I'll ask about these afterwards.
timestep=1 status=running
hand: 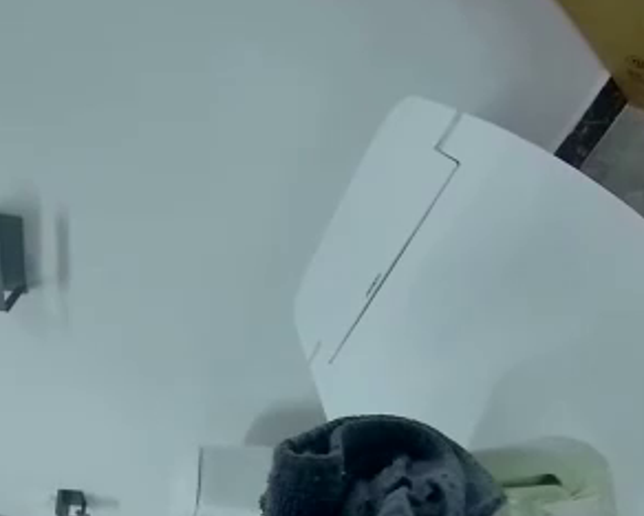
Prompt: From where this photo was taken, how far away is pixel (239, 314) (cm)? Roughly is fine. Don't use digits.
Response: Seventy-five centimetres

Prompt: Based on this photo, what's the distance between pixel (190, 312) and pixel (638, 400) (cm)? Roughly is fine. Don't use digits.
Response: Seventy-five centimetres

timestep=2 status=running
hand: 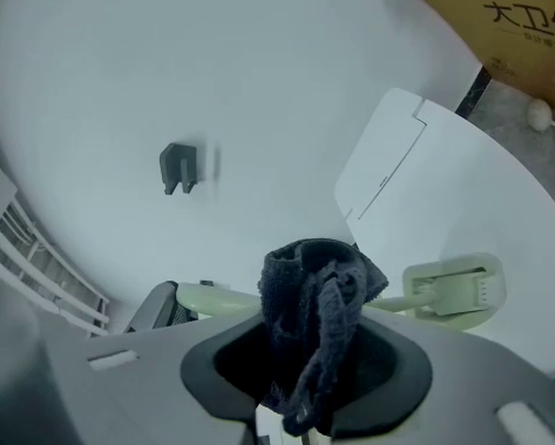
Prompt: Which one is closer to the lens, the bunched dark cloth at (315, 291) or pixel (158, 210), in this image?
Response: The bunched dark cloth at (315, 291)

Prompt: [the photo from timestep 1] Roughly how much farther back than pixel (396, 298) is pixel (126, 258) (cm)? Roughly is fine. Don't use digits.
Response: Twenty-five centimetres

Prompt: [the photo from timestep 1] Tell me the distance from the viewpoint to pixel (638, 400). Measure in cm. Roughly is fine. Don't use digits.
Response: Thirteen centimetres

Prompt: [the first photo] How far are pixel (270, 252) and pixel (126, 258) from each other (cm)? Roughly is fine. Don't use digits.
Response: Twenty-eight centimetres

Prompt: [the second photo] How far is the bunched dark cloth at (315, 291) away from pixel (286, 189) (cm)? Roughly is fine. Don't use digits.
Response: Seventy-one centimetres

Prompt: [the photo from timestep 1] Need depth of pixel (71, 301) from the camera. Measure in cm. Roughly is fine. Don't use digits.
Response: Sixty-three centimetres

